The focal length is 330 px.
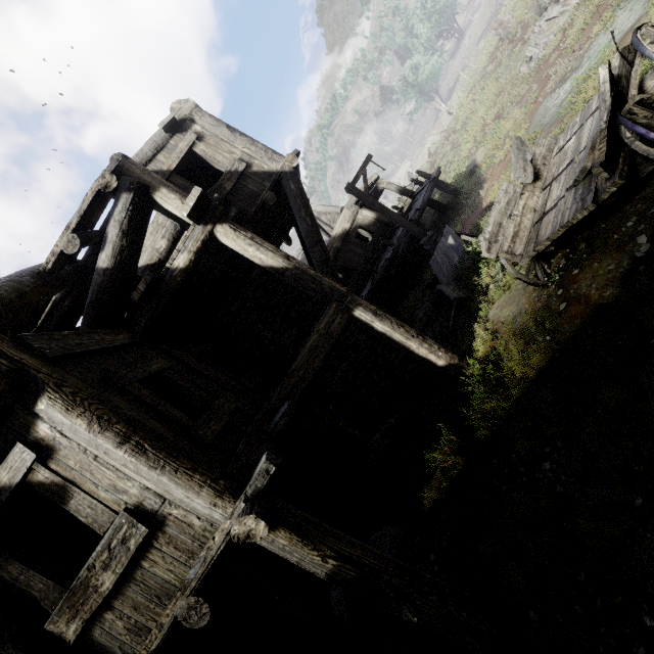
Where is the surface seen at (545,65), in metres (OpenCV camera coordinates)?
(8.73, -10.45, 13.09)

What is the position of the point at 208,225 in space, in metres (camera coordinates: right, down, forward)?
(-1.99, -1.72, 5.52)

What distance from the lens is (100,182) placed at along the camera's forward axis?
5.05 meters

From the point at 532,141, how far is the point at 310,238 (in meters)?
7.73

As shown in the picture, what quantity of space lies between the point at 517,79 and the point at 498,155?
25.9ft

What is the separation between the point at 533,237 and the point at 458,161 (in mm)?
18512

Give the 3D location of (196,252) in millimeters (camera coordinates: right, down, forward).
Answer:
(-2218, -1261, 5566)

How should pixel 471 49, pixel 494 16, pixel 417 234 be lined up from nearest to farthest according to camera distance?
pixel 417 234 → pixel 494 16 → pixel 471 49

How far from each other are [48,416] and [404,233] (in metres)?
15.4

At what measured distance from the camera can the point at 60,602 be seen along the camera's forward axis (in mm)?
3178

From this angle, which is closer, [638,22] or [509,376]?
[509,376]

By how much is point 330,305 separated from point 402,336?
134 centimetres

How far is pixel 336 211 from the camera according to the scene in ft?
61.0

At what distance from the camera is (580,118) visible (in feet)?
17.3

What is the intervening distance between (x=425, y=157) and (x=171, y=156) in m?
32.5

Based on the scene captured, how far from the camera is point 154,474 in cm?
316

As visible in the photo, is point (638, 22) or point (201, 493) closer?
point (201, 493)

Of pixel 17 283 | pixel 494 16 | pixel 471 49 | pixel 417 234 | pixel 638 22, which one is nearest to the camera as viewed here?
pixel 17 283

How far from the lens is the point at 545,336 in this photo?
14.9 ft

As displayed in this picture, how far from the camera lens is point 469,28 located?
73938 millimetres

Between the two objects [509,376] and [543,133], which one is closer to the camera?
[509,376]

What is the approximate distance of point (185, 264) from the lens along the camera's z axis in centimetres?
553

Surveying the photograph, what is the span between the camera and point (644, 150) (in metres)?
3.20
